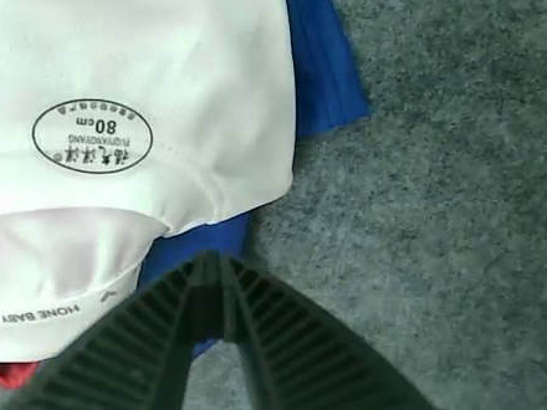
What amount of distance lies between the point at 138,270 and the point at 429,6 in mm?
155

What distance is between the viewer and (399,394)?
0.277 ft

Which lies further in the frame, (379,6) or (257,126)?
(379,6)

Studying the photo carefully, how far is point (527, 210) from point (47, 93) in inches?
7.87

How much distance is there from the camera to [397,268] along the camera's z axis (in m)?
0.252

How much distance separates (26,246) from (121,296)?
1.32 inches

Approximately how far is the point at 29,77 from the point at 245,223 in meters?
0.103

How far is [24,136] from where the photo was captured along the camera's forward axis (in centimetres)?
14.7

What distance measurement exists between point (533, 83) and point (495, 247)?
2.82 inches

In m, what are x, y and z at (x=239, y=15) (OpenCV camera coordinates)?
(-0.010, -0.058, 0.167)

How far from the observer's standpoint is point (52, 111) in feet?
0.486

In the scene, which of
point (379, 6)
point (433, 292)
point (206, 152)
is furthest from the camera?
point (433, 292)

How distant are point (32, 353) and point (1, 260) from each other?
0.125ft

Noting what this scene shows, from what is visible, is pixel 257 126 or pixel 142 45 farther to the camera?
pixel 257 126

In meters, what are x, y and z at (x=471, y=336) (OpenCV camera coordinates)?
(0.088, 0.058, 0.259)

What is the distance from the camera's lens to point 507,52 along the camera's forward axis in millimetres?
233

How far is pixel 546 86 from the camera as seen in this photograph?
0.237 meters

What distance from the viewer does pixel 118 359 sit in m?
0.090

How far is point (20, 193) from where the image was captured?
0.498ft

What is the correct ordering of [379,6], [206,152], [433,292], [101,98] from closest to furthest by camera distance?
1. [101,98]
2. [206,152]
3. [379,6]
4. [433,292]

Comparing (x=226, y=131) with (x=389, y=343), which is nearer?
(x=226, y=131)

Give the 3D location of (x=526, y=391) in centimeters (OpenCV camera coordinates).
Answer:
(11.5, 8.5, 26.6)

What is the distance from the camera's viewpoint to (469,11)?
229 millimetres
